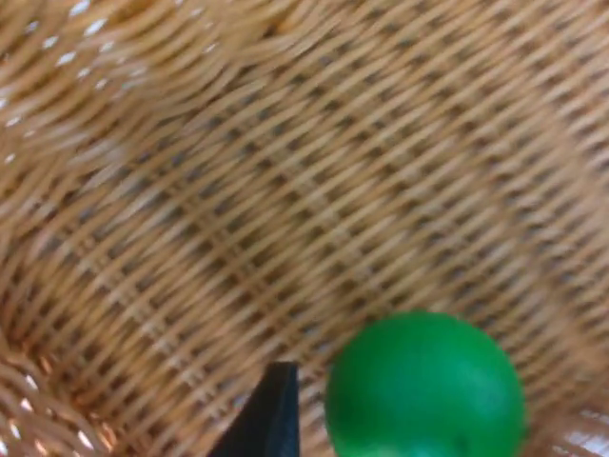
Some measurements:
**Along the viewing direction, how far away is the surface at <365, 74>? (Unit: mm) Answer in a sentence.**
From the viewpoint of this photo, the surface at <365, 74> is 146 mm away.

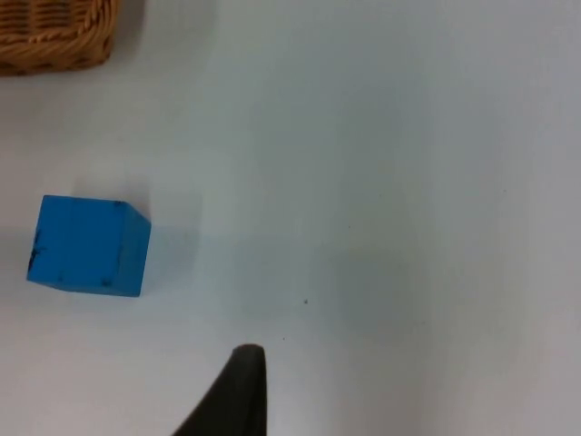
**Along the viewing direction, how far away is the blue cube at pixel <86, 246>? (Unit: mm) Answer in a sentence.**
From the viewpoint of this photo, the blue cube at pixel <86, 246> is 308 mm away.

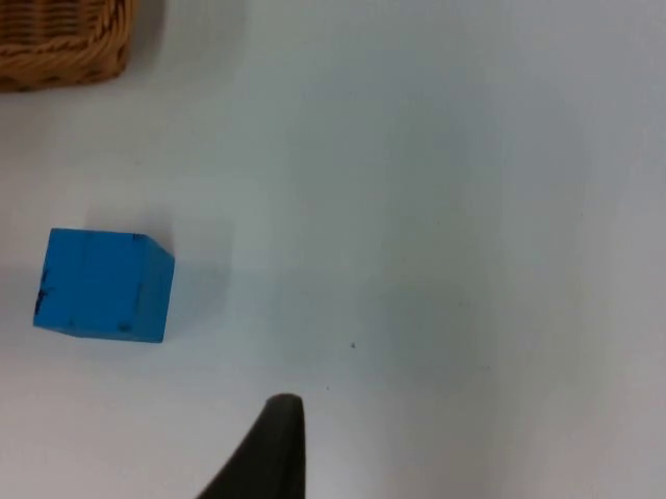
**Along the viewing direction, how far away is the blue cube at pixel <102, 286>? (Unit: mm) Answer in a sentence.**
From the viewpoint of this photo, the blue cube at pixel <102, 286> is 308 mm away.

